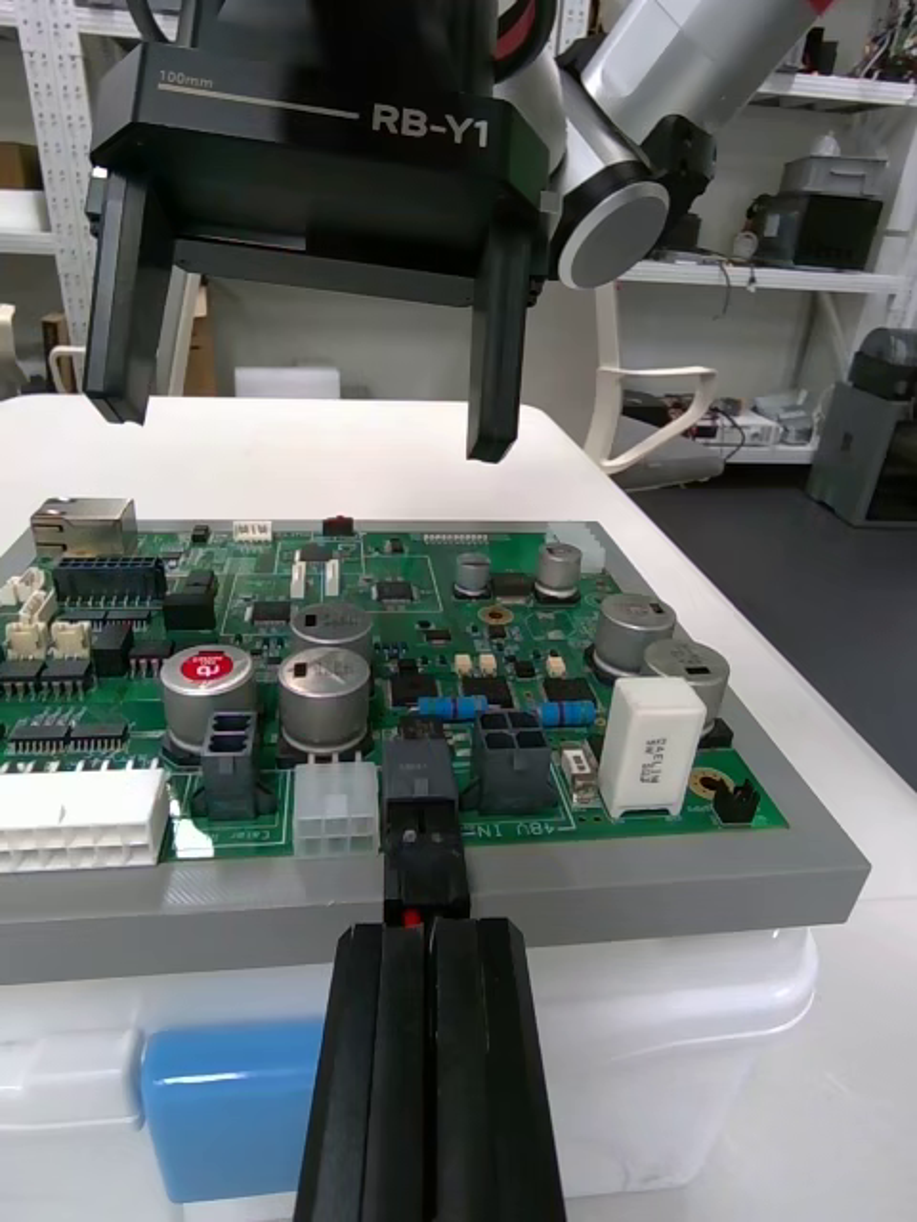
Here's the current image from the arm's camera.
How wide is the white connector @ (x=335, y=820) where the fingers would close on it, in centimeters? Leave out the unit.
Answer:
1.4
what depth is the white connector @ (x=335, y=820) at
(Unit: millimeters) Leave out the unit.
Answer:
124
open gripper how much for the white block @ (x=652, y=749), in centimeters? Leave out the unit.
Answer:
1.6
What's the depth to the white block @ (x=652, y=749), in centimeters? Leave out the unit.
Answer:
13.3
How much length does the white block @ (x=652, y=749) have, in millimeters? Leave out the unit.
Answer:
26
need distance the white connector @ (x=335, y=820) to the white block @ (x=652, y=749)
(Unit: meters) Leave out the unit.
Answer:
0.057
